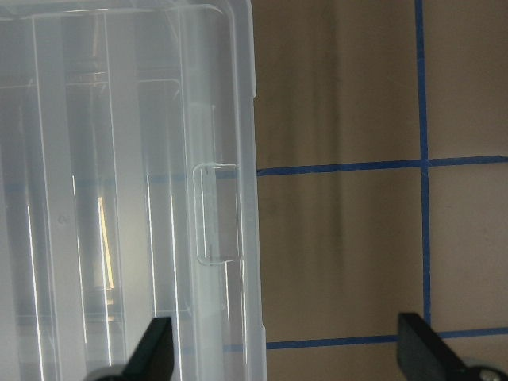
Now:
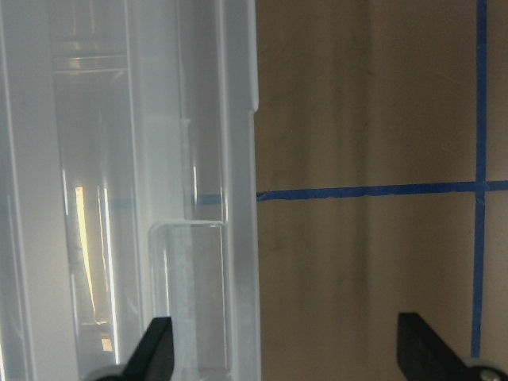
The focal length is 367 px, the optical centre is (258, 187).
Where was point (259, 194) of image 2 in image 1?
[258, 170]
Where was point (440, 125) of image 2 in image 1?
[391, 117]
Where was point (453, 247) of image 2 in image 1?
[406, 209]
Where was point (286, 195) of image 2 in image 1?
[278, 171]
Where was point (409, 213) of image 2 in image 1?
[371, 184]
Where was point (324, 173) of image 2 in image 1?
[306, 154]
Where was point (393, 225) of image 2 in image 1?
[359, 193]
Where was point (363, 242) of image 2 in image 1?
[337, 206]
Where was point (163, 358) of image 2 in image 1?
on the gripper
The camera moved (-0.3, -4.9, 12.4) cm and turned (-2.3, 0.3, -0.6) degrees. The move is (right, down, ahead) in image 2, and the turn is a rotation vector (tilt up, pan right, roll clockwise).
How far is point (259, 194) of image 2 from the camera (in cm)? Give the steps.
In image 1: (258, 170)
Lens distortion: small
Without the rotation = (258, 170) rotated by (2.3, -0.3, 0.6) degrees = (256, 155)
Shift in y = 155 - 194 = -39 px
Pixels from centre = 155 - 187 = -32 px
Depth = (focal length * move down - pixels from centre * move ahead) / shift = (367 * (-4.9) - (-32) * 12.4) / (-39) = (-1798.3 - (-396.8)) / (-39) = -1401.5 / (-39) = 35.9 cm
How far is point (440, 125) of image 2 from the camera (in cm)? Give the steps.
In image 1: (391, 117)
Lens distortion: small
Without the rotation = (391, 117) rotated by (2.3, -0.3, 0.6) degrees = (391, 103)
Shift in x = 391 - 440 = -49 px
Pixels from centre = 391 - 258 = 133 px
Depth = (focal length * move right - pixels from centre * move ahead) / shift = (367 * (-0.3) - 133 * 12.4) / (-49) = (-110.1 - 1649.2) / (-49) = -1759.3 / (-49) = 35.9 cm
